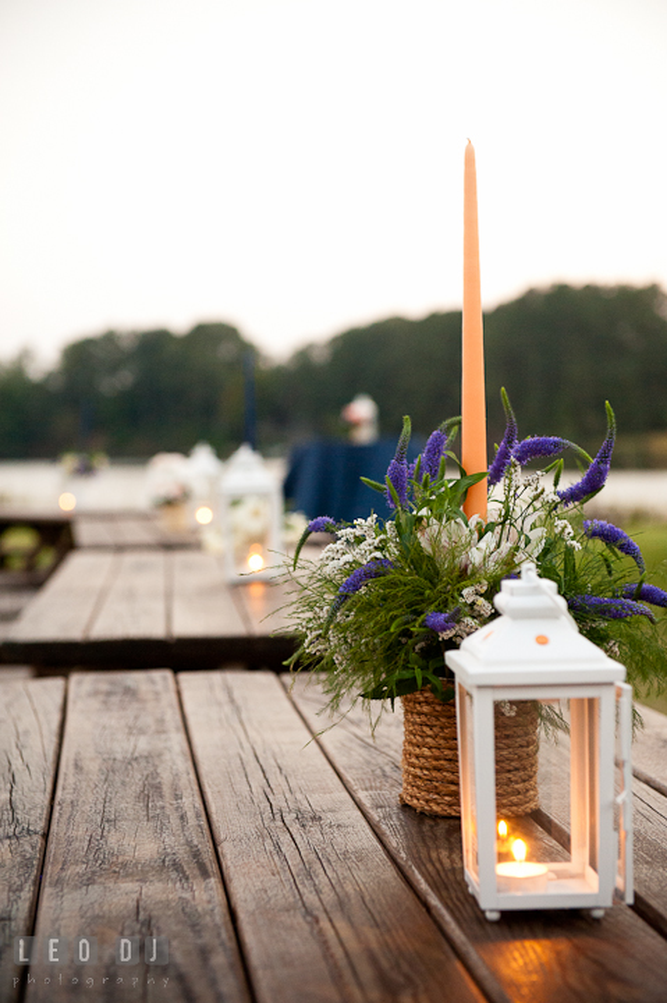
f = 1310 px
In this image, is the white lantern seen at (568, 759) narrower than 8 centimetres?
No.
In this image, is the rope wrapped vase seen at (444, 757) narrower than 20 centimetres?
Yes.
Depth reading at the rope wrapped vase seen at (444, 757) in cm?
104.2
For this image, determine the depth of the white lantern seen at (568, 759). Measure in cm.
94.5
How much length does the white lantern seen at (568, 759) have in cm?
23.5
